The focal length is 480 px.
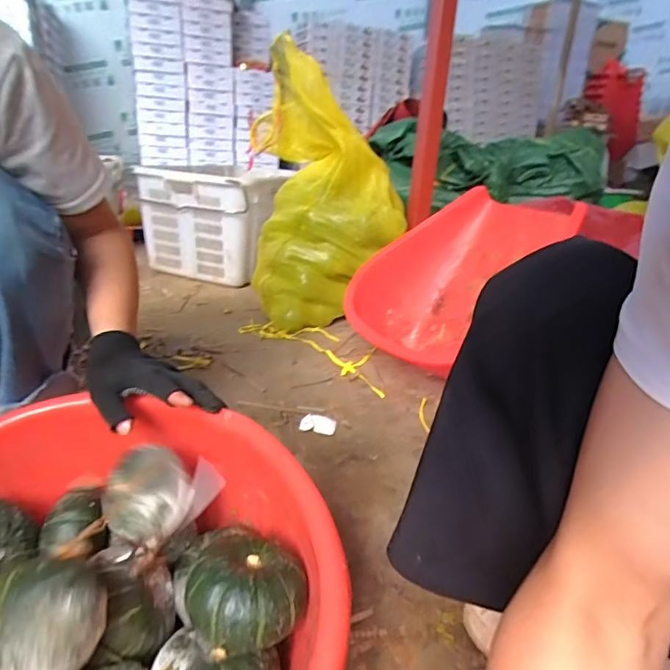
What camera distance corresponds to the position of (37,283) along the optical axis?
1.693 ft

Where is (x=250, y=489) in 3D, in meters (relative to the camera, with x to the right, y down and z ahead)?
(-0.092, 0.167, 0.516)

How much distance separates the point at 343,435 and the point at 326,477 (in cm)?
12.1

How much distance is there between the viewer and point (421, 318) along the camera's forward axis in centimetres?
110.8

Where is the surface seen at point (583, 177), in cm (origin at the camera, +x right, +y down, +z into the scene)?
(107.4, -68.0, 206.2)

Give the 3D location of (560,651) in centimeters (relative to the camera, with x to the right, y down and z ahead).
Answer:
(10.6, 14.8, 22.3)

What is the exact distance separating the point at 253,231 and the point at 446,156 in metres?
0.840

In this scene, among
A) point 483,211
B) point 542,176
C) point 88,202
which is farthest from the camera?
point 542,176

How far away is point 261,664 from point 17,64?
58.8 centimetres

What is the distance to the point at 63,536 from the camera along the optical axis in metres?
0.478

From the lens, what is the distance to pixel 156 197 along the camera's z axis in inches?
58.39

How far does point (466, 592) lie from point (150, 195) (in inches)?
57.55

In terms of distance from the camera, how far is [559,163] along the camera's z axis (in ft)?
6.711

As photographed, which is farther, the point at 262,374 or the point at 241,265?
the point at 241,265

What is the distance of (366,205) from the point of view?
1165mm

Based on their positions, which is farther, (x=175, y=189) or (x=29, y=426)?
(x=175, y=189)

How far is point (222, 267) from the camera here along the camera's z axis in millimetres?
1494

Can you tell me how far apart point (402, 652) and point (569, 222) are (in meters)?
0.822

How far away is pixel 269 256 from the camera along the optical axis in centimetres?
123.8

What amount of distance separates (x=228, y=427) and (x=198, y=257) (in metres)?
1.124

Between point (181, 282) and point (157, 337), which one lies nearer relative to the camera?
point (157, 337)

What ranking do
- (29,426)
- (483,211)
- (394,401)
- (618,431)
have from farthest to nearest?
(483,211), (394,401), (29,426), (618,431)

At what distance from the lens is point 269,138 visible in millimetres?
1176
